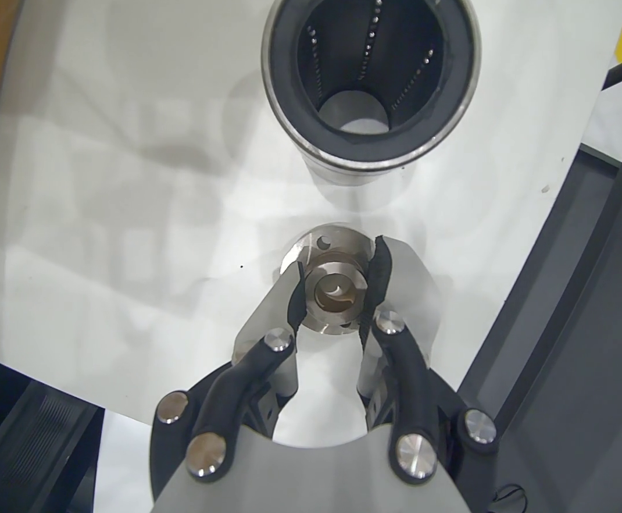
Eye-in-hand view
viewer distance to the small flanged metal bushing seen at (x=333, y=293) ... 0.118 m
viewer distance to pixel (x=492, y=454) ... 0.060 m
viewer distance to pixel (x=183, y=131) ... 0.137 m
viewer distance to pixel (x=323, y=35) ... 0.079 m
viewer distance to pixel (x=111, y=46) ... 0.132 m
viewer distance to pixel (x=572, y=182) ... 0.617 m
